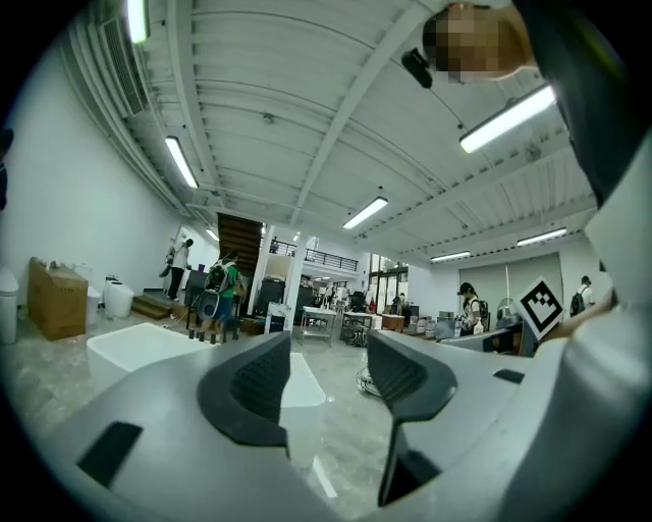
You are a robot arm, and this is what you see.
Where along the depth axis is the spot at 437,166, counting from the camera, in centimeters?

160.6 cm.

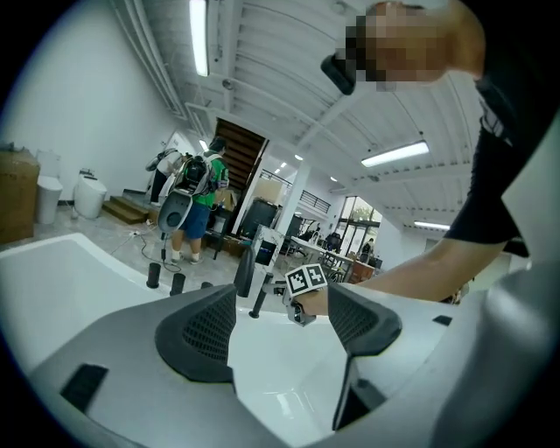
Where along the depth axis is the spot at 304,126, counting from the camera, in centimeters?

227.3 cm.

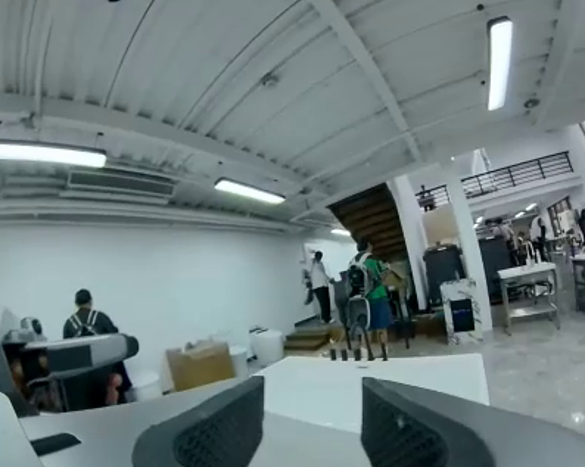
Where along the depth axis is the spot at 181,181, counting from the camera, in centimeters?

307.7 cm.

